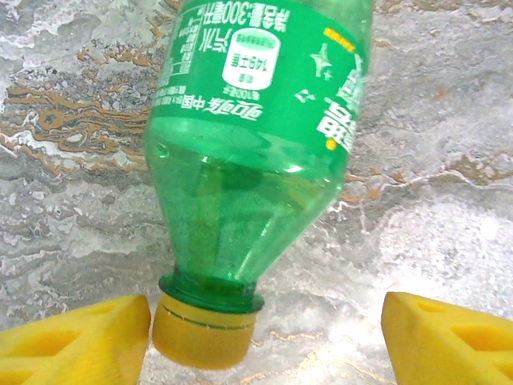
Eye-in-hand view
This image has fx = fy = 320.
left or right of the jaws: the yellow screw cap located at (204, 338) left
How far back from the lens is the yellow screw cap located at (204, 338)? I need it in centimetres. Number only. 8.2
